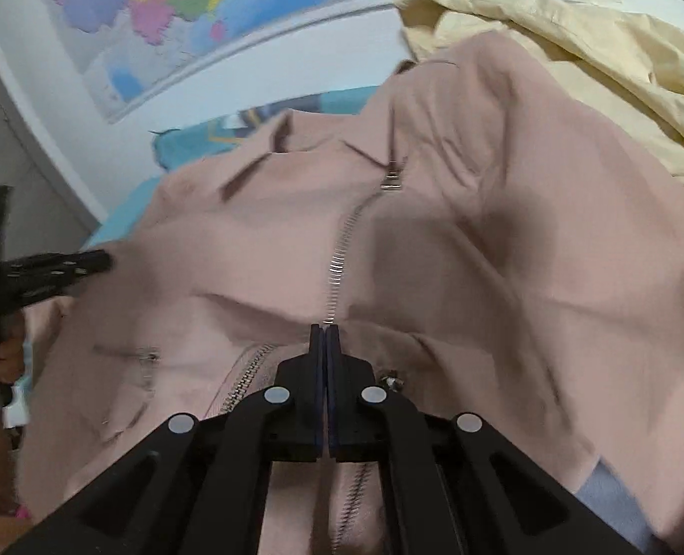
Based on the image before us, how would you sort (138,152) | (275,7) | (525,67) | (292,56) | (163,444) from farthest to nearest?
1. (138,152)
2. (292,56)
3. (275,7)
4. (525,67)
5. (163,444)

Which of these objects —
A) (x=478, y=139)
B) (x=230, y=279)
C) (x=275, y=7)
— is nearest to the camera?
(x=478, y=139)

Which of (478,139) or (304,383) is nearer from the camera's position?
(304,383)

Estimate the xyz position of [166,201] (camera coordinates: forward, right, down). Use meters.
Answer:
(0.285, -0.186, -0.079)

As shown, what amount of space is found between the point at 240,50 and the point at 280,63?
0.208 feet

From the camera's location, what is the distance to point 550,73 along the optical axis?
0.106 meters

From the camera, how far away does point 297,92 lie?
33.5 centimetres

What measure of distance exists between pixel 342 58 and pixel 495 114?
0.219 m

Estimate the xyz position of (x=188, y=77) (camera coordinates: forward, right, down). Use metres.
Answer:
(0.367, -0.236, -0.311)

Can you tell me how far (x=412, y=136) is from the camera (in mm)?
194

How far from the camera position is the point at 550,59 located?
11.0 cm

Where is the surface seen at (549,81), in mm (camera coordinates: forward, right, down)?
(107, 108, -95)

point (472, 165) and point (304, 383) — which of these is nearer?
point (304, 383)

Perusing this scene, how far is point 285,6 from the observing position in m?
0.237

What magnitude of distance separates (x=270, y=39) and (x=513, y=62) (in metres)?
0.294

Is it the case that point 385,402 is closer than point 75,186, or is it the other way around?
point 385,402

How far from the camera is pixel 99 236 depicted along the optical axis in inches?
16.47

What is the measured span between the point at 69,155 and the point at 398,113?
4.493 ft

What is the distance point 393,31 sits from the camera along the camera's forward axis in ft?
0.759

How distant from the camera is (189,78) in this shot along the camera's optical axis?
1.207 ft

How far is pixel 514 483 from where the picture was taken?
0.051 meters

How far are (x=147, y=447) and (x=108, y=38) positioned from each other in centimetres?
67.9

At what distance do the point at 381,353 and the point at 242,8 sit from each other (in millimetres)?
392
